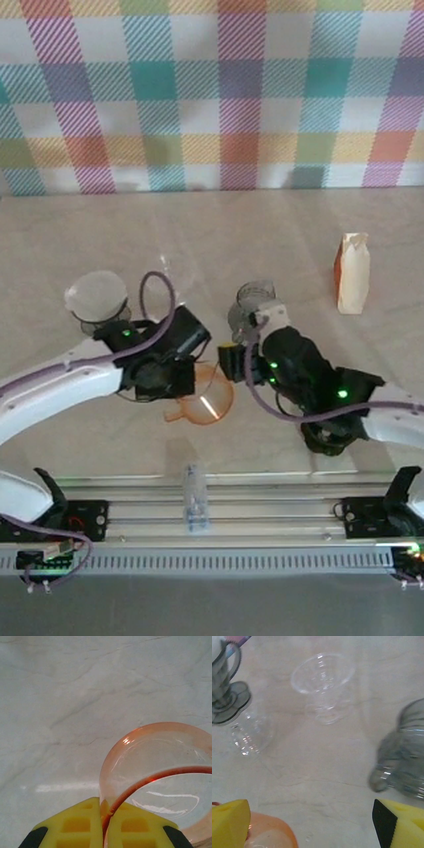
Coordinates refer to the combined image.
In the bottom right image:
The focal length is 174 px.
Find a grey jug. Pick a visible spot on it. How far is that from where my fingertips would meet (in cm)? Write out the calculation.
Where the fingertips would meet: at (311, 807), depth ≈ 9.3 cm
Grey jug: at (417, 755), depth ≈ 16.8 cm
Forward = object depth - fingertip depth = 16.8 - 9.3 = 7.5 cm
Right of the fingertips ≈ 10.4 cm
Down from the fingertips ≈ -2.3 cm
Distance = √(forward² + right² + down²) = √(7.5² + 10.4² + (-2.3)²) = 13.0 cm
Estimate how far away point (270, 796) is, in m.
0.28
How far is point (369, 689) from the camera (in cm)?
34.9
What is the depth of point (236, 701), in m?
0.27
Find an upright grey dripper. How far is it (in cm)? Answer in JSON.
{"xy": [218, 694], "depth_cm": 23.3}
